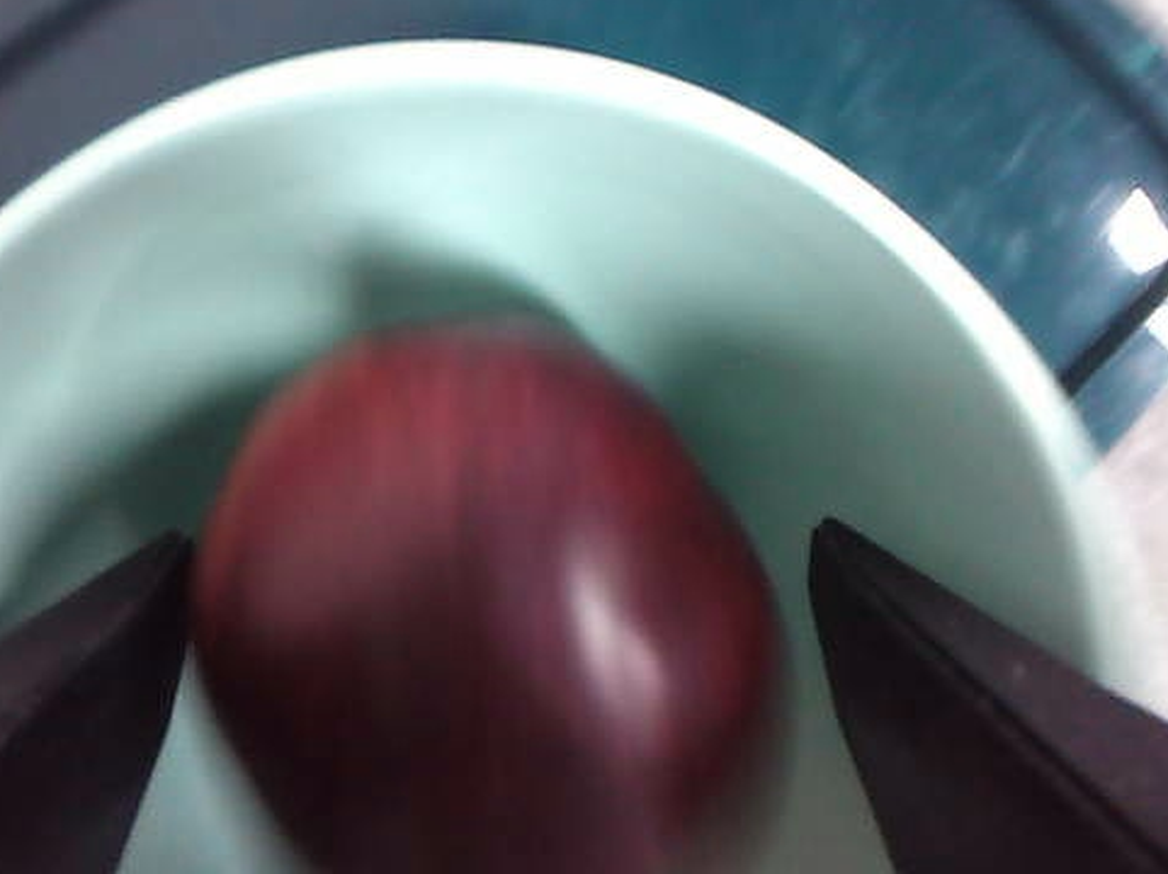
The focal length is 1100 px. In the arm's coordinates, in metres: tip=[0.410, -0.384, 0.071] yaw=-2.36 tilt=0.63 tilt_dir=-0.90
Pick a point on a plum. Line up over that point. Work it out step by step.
Plum: at (489, 610)
Going straight down, the gripper lands at: (515, 557)
Error right in the picture ≈ -0.005 m
Error up in the picture ≈ -0.005 m
Picture right, in the arm's axes = (cos(yaw), sin(yaw)) = (cos(-2.36), sin(-2.36)) = (-0.710, -0.704)
Picture up, in the arm's axes = (-sin(yaw), cos(yaw)) = (0.704, -0.710)
Move = error right × picture right + error up × picture up = -0.005 × (-0.710, -0.704) + (-0.005) × (0.704, -0.710) = (0.000, 0.007) m
New position = tip + move = (0.410, -0.384) + (0.000, 0.007) = (0.410, -0.377) m
Distance to move = √(0.000² + 0.007²) = 0.007 m
Lined up already (within 0.02 m)? 0.007 < 0.02, so yes
